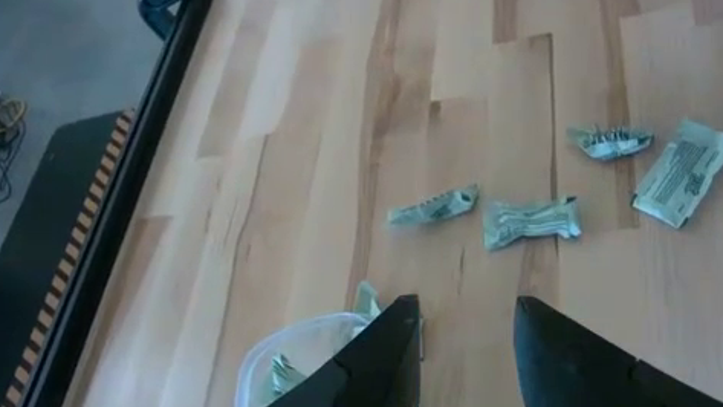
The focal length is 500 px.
Q1. 10 centimetres forward along the gripper axis — would that still leave it short of the green packet at [546, 218]?
A1. Yes

Q2. Based on this wrist cam shot, is the green packet at [546, 218] left of where the TCP is now?
A2. No

